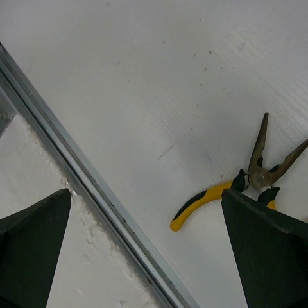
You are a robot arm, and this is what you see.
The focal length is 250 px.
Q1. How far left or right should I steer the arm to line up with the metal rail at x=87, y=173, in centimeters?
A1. left 7.4 centimetres

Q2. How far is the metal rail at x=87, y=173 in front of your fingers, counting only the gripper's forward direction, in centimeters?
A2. 11.6 centimetres

